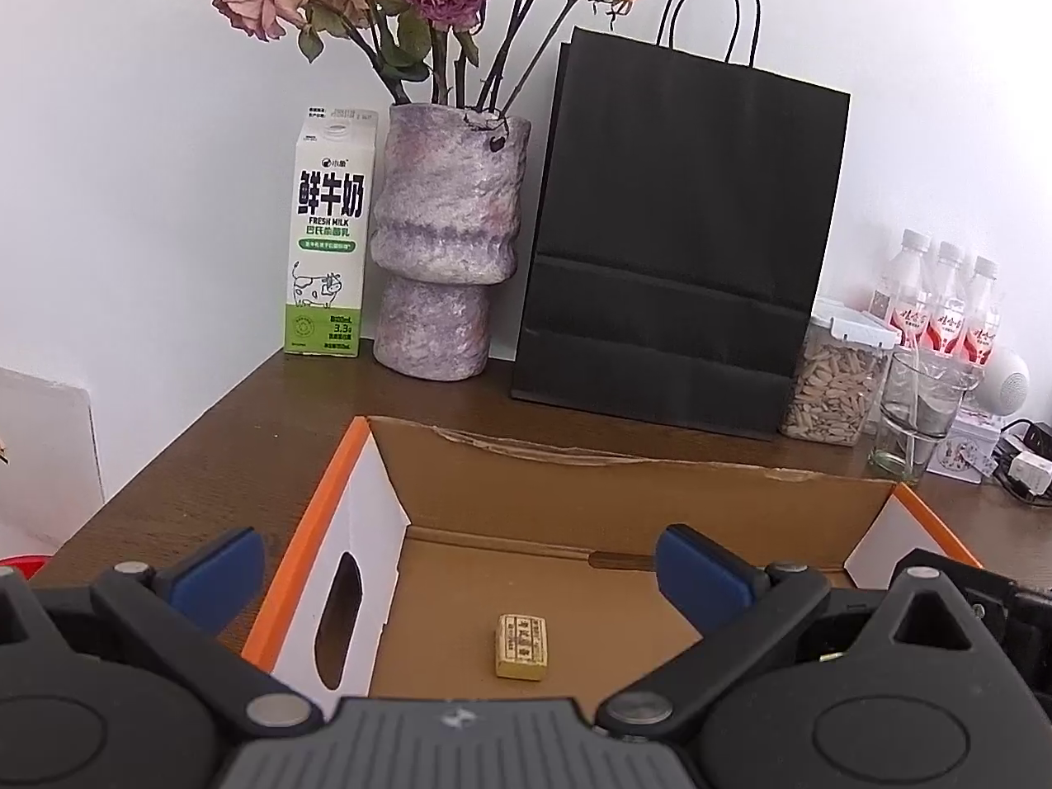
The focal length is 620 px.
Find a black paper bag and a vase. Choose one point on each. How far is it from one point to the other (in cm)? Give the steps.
Black paper bag: at (688, 192), depth ≈ 47.6 cm
Vase: at (445, 222), depth ≈ 49.4 cm
Offset across the image ≈ 20.5 cm
Depth offset = 49.4 − 47.6 = 1.8 cm
Total distance = √(offset across the image² + depth offset²) = √(20.5² + 1.8²) = 20.6 cm
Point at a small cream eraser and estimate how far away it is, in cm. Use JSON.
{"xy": [523, 635], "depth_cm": 26.1}
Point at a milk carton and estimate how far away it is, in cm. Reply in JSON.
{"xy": [335, 148], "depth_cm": 51.4}
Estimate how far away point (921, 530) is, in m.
0.277
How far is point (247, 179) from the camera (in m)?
0.627
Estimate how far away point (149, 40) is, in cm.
58.1
